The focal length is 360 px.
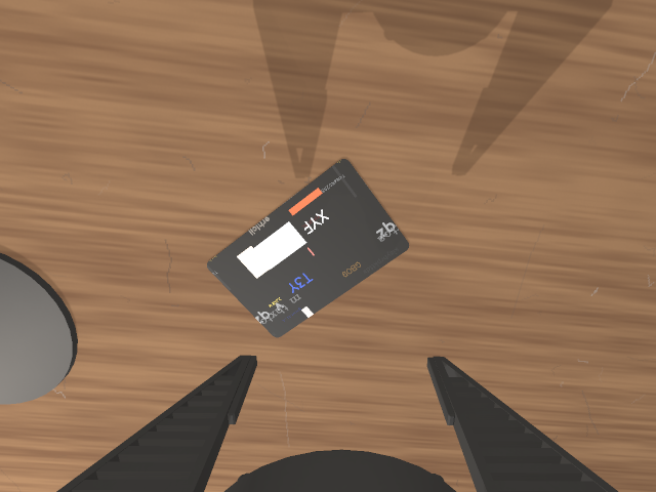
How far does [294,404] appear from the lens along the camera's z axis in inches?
8.19

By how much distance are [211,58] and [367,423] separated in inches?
8.04

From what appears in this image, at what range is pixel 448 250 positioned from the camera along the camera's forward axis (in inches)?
6.88

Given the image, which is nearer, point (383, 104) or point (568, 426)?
point (383, 104)

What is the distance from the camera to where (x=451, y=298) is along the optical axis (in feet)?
0.602

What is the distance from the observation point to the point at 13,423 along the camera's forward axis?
0.215 metres

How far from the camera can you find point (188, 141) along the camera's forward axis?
16.1cm

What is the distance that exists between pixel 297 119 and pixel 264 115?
1.4cm

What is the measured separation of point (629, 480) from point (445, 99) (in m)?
0.271

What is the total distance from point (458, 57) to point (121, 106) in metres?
0.142

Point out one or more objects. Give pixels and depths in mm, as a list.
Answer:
- card (310, 250): 175 mm

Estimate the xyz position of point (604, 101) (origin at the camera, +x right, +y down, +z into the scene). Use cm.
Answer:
(12.0, -6.3, 15.0)

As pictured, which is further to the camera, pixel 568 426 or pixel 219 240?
pixel 568 426

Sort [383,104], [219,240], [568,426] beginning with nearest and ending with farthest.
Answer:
[383,104] < [219,240] < [568,426]

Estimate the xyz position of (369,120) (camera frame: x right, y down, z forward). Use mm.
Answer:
(18, -54, 156)

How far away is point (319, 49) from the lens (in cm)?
14.7

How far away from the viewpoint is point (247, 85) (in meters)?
0.152

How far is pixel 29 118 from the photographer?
15.9cm
